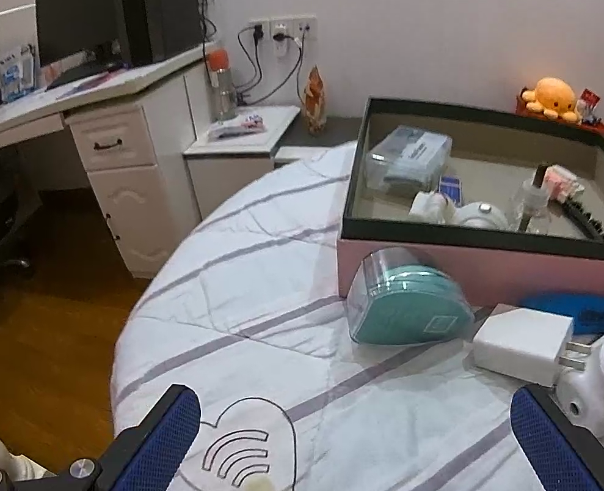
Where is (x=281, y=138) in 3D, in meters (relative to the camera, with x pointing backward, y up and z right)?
(-1.216, 0.354, -0.072)

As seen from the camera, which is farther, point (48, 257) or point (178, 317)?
point (48, 257)

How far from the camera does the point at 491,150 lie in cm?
37.4

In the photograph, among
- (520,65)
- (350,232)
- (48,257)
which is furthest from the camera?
(48,257)

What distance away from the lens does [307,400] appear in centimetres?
18.0

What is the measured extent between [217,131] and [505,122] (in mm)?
968

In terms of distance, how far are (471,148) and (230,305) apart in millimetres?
309

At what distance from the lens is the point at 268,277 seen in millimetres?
254

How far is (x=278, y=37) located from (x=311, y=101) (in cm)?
29.8

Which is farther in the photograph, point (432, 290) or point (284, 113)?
point (284, 113)

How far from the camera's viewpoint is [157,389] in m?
0.190

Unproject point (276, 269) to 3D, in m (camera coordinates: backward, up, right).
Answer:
(-0.260, -0.017, -0.018)

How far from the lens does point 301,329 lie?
8.60 inches

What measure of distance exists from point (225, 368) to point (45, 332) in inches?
55.17

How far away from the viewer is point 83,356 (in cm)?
109.4

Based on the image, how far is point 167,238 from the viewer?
1200mm

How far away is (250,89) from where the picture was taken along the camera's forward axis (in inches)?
53.22

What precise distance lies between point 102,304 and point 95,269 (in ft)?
0.757

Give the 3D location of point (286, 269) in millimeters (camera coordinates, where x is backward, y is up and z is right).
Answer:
(-260, -16, -11)

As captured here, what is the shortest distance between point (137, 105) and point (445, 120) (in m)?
0.835

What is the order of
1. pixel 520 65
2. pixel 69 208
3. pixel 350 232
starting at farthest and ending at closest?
1. pixel 69 208
2. pixel 520 65
3. pixel 350 232

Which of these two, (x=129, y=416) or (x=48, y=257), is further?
(x=48, y=257)

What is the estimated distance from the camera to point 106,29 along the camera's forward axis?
1.106 metres
